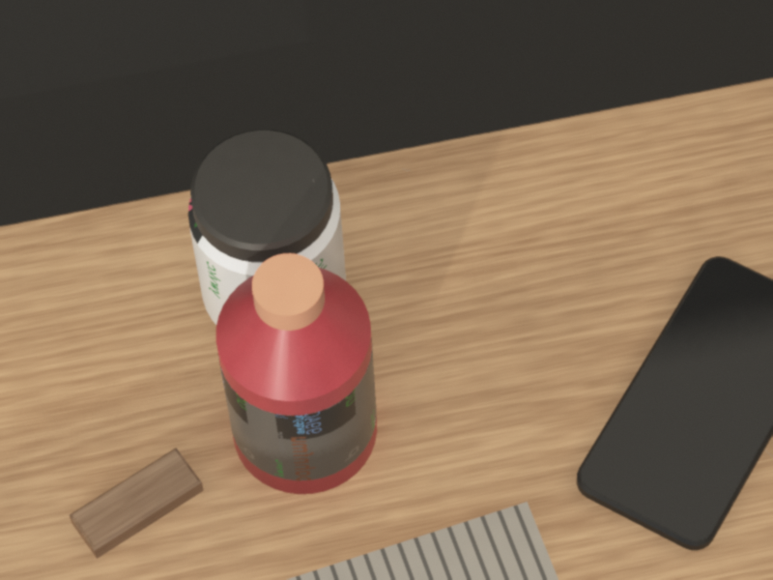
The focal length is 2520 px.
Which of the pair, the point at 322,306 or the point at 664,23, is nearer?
the point at 322,306

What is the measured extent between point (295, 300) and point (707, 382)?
8.92 inches

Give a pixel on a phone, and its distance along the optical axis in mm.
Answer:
(692, 412), 1168 mm

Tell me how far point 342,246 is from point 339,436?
10.0 cm

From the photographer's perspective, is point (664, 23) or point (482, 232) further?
point (664, 23)

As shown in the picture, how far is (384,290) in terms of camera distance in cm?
121.3

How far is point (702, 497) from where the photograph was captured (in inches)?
45.13

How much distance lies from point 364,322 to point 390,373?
0.102m

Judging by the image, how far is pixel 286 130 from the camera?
4.637 ft

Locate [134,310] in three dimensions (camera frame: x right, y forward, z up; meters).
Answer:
(-0.121, 1.211, -0.010)

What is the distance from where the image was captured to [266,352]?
1.072m

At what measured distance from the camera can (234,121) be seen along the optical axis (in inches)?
54.89

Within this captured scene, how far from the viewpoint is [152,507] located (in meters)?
1.147

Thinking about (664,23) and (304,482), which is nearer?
(304,482)

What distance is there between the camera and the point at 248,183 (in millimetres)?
1132

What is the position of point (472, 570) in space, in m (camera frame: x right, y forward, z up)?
(0.039, 1.138, -0.127)

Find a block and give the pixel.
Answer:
[136,503]

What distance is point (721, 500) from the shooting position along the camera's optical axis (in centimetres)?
114.5

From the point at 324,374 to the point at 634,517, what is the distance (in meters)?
0.169
